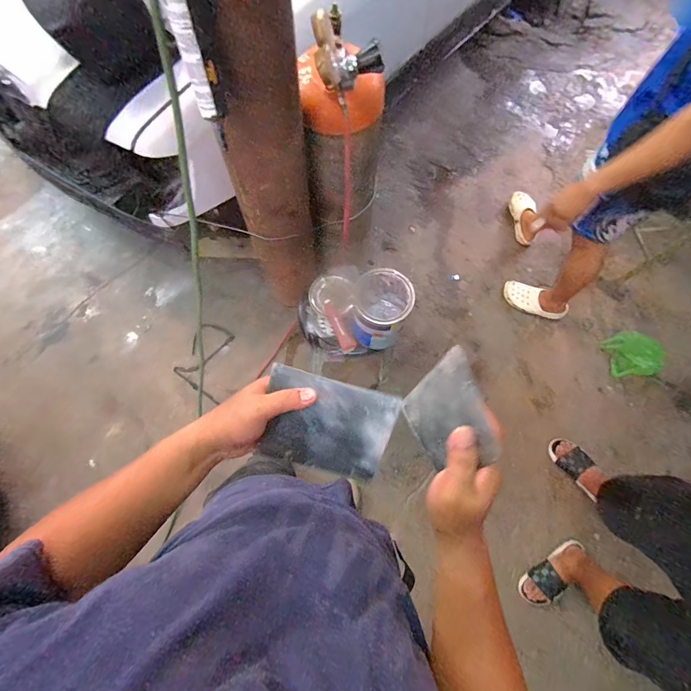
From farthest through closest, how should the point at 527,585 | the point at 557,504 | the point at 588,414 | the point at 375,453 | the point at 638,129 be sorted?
the point at 588,414 → the point at 557,504 → the point at 527,585 → the point at 638,129 → the point at 375,453

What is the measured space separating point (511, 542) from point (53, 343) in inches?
81.88

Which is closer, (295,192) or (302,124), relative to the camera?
(302,124)

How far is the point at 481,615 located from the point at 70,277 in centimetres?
203.2

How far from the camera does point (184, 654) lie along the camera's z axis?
0.743 feet

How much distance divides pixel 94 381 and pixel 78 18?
4.181 ft

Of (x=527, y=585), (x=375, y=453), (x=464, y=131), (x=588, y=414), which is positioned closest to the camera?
(x=375, y=453)

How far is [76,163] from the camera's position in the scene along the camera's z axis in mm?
1245

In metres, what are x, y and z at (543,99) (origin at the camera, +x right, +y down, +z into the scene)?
(1.197, -1.488, 2.211)

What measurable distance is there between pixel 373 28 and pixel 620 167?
0.95 metres

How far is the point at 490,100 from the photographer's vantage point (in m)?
2.25

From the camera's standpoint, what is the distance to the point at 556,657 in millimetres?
1342

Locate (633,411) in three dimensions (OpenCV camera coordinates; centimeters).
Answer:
(130.3, 29.7, 165.4)

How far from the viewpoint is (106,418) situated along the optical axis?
1577 millimetres

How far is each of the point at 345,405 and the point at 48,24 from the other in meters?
1.24

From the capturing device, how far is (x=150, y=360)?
158.9 centimetres

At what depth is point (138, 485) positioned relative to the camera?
1.203 feet

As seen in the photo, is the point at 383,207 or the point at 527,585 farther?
the point at 383,207

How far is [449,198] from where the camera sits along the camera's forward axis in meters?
1.81

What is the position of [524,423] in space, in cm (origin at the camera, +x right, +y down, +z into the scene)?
(83.1, 36.3, 169.9)

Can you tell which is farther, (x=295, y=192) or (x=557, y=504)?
(x=557, y=504)

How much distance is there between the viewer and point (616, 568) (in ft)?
4.08

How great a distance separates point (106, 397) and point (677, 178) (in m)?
2.11
